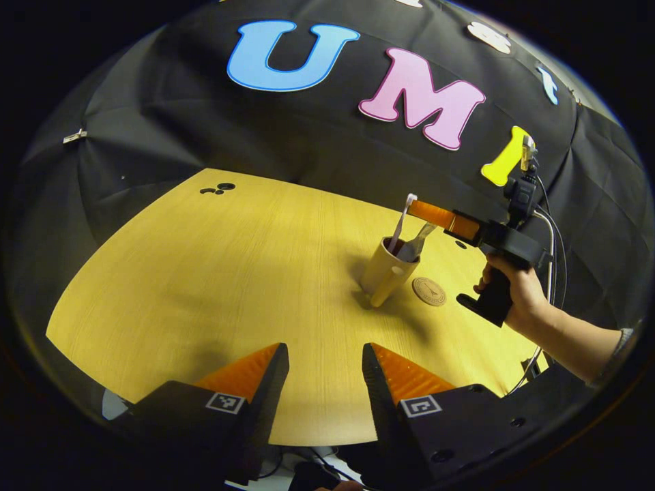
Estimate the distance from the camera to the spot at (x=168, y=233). 13.8 inches
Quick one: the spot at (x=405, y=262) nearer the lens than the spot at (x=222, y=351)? No
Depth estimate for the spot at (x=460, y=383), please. 9.8 inches
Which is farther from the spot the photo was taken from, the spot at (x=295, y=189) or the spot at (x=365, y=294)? The spot at (x=295, y=189)
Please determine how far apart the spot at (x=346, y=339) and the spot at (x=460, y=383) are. 9.1 inches
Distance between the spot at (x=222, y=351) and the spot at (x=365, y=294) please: 10.4 inches
